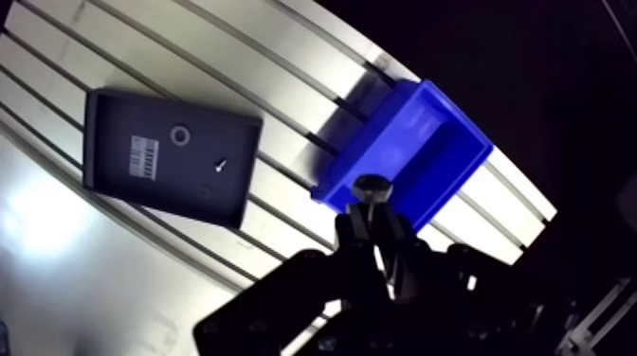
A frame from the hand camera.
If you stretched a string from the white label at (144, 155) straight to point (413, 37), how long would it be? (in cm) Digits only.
103.5
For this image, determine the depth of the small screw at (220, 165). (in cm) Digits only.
40.0
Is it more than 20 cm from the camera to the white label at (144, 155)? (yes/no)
Yes.
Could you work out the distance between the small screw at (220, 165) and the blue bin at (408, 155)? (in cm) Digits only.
21.2
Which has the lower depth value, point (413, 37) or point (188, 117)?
point (188, 117)
